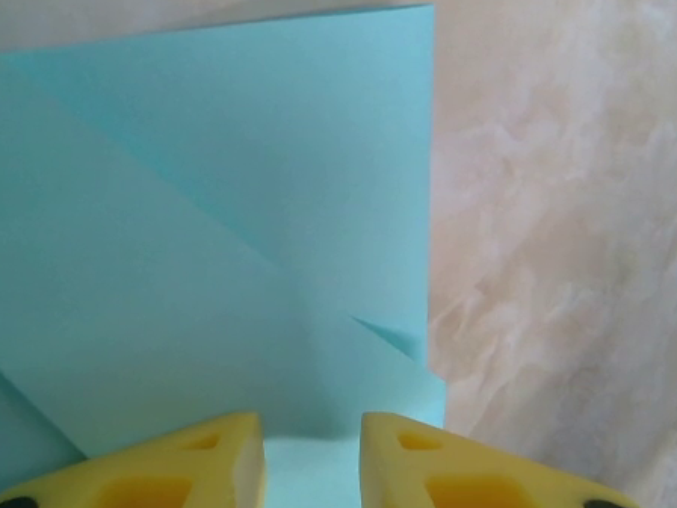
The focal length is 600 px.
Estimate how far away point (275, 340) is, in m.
0.090
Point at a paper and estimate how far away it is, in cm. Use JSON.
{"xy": [112, 300], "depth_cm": 7.3}
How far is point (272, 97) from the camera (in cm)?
7.9
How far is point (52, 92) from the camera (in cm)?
6.3
